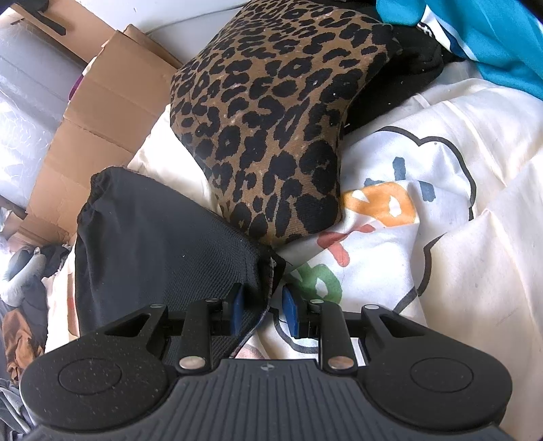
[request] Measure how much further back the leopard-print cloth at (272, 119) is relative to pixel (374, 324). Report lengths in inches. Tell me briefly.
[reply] Just about 3.6 in.
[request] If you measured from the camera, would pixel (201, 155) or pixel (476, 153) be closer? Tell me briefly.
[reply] Closer: pixel (476, 153)
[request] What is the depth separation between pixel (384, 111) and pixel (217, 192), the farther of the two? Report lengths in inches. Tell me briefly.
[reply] Something like 2.2 in.
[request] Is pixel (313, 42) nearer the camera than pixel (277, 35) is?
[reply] Yes.
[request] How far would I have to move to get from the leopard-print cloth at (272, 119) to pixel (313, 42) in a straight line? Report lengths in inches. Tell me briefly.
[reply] I'd say 2.9 in.
